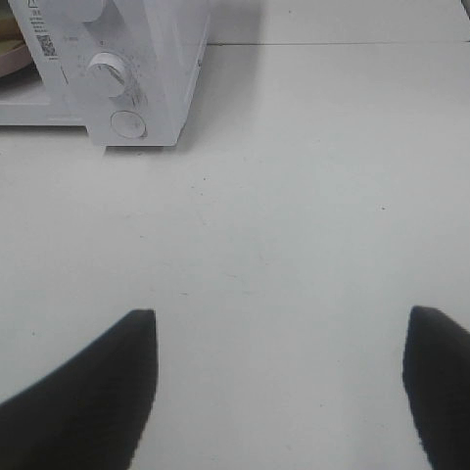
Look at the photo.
**How far must you still advance to be level with the microwave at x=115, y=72 in centimeters? Answer in a sentence.**
Measured along the approach axis, the fingertips are short of the microwave by 36.8 cm.

**Horizontal alignment with the microwave requires moving which way, left or right? Answer in a sentence.**
Compared with the jaws, the microwave is off to the left.

